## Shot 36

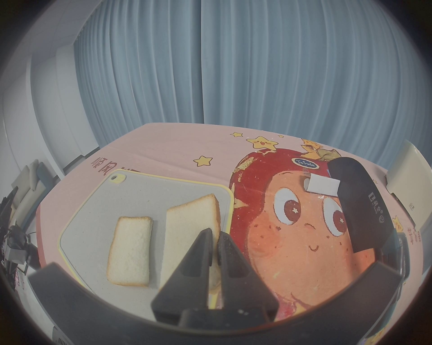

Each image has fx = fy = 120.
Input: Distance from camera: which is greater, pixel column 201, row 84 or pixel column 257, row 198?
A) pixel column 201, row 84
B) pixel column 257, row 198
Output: A
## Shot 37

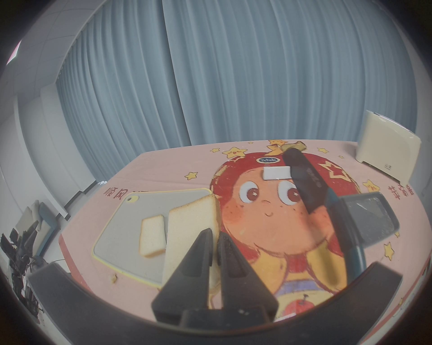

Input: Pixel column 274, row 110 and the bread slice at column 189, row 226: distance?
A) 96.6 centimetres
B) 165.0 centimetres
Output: A
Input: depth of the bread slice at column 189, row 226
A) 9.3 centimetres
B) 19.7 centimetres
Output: A
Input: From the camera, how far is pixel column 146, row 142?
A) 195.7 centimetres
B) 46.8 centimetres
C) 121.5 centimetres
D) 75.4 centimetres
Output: C
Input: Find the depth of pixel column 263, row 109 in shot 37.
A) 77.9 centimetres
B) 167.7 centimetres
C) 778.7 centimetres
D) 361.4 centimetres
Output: A
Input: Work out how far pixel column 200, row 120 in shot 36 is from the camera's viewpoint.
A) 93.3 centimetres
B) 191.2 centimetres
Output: A
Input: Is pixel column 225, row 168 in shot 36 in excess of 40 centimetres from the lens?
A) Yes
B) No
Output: B
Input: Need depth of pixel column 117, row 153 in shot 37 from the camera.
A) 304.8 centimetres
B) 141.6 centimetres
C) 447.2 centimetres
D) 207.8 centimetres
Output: B
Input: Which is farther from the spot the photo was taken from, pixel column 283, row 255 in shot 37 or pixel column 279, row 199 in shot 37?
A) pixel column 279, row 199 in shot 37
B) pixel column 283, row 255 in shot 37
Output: A
